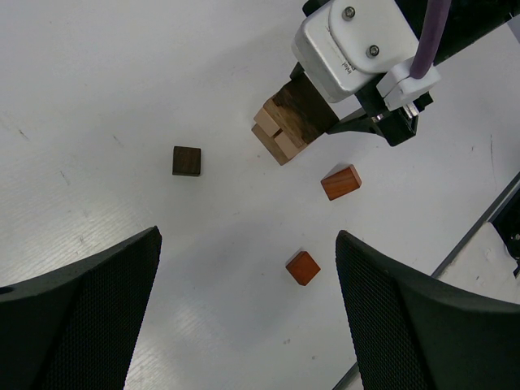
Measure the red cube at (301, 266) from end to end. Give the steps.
Physical span ≈ 3.5 cm
Edge pixels: (292, 257), (313, 278)
Span in pixels = √((313 - 292)² + (278 - 257)²) = 30 px
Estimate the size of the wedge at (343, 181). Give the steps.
Physical span ≈ 4.7 cm
Edge pixels: (325, 191), (358, 174)
Span in pixels = √((358 - 325)² + (191 - 174)²) = 37 px
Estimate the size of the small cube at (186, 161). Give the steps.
Physical span ≈ 3.2 cm
Edge pixels: (186, 176), (188, 147)
Span in pixels = √((188 - 186)² + (176 - 147)²) = 29 px
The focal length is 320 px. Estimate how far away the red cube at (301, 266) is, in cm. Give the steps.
Depth = focal length × physical span / span in pixels = 320 × 3.5 / 30 = 37.3 cm
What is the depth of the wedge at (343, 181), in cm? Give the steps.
Depth = focal length × physical span / span in pixels = 320 × 4.7 / 37 = 40.6 cm
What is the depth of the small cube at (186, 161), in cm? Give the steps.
Depth = focal length × physical span / span in pixels = 320 × 3.2 / 29 = 35.3 cm
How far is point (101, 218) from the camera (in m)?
0.33
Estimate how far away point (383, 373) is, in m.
0.09
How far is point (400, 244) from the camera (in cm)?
44.6
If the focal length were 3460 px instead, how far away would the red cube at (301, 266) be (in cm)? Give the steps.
Depth = focal length × physical span / span in pixels = 3460 × 3.5 / 30 = 403.7 cm
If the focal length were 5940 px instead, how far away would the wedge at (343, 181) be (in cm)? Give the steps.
Depth = focal length × physical span / span in pixels = 5940 × 4.7 / 37 = 754.5 cm
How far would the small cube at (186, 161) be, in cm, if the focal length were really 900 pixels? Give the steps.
Depth = focal length × physical span / span in pixels = 900 × 3.2 / 29 = 99.3 cm
